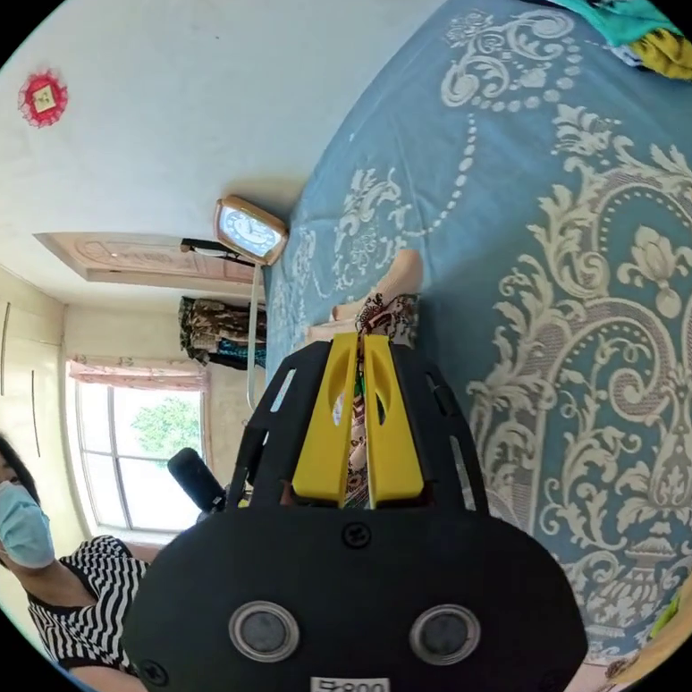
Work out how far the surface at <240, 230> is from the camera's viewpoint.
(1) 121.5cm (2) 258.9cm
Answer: 1
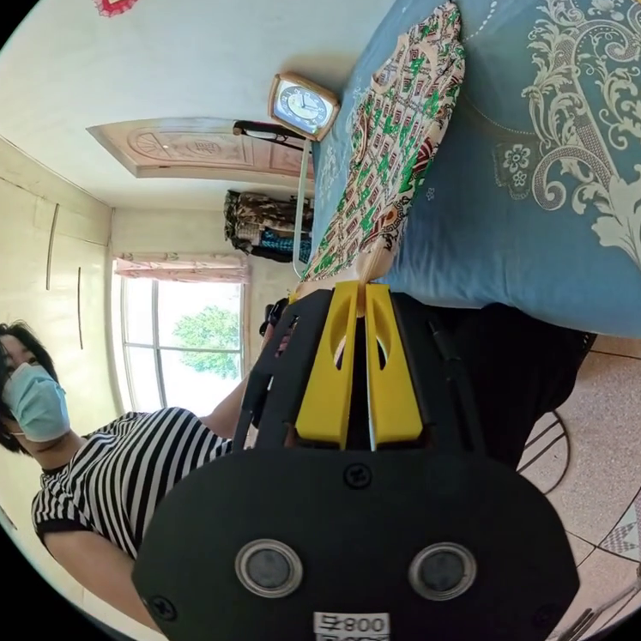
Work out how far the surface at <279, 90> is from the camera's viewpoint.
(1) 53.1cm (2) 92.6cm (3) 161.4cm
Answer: 2
